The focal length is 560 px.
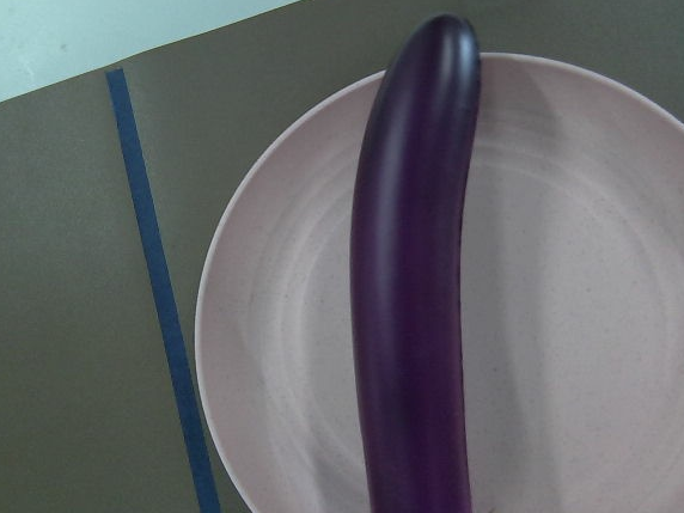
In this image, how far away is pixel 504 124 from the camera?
0.774 ft

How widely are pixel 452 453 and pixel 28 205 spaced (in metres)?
0.238

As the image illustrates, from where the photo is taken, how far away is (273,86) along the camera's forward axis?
267 millimetres

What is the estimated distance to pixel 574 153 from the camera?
23.3cm

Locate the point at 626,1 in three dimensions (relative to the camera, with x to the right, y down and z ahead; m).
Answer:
(0.124, -0.112, 0.245)

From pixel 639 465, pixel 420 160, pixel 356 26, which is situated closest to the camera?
pixel 420 160

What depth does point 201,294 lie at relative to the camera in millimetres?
238

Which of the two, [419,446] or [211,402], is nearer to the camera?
[419,446]

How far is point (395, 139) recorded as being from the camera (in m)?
0.198

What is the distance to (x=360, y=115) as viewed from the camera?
23.6cm

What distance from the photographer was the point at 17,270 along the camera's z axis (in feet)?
0.926

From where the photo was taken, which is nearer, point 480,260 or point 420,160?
point 420,160

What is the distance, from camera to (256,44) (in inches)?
10.61

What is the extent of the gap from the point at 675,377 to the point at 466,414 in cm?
8.4

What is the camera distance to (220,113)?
0.888 feet

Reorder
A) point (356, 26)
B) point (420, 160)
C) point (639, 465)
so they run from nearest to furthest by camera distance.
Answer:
point (420, 160) < point (639, 465) < point (356, 26)

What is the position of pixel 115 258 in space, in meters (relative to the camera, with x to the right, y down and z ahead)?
(-0.113, 0.001, 0.275)

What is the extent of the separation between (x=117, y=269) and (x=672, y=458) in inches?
10.17

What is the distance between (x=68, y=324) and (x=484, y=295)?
202 mm

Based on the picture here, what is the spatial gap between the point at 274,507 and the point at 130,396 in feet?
0.303

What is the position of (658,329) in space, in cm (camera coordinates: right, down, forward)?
(12.9, 3.0, 22.8)

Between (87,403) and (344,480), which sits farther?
(87,403)

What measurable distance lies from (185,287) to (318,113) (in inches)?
4.21
